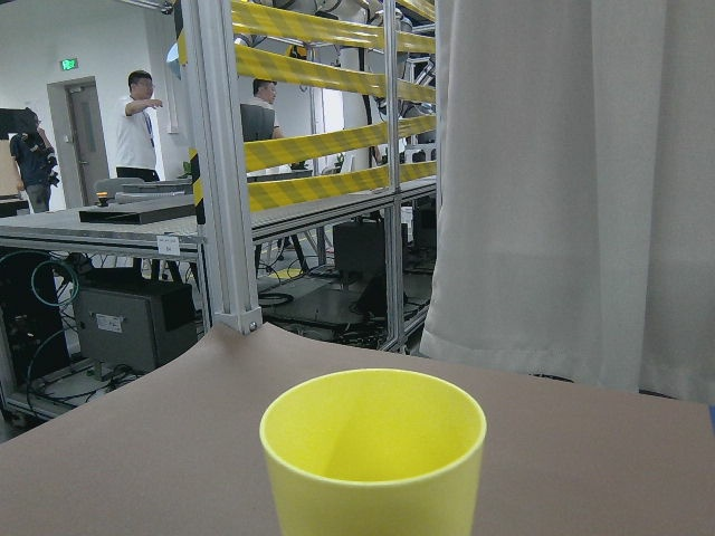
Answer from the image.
How far back from the lens is the surface at (504,344)? Answer: 1.026 m
The surface at (50,478): less than 0.1 m from camera? Answer: No
What's the camera's distance to the surface at (378,137)? Answer: 2.264 m
What's the depth of the surface at (242,364) in this frame? Answer: 0.452 m
What's the camera depth reading for the surface at (506,407)? Answer: 0.366 m
